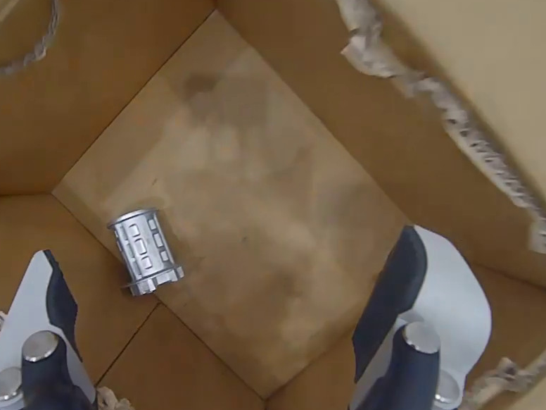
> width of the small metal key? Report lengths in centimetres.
I don't see any small metal key in this image.
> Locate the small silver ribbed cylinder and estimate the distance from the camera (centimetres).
[145, 253], 28.5 centimeters
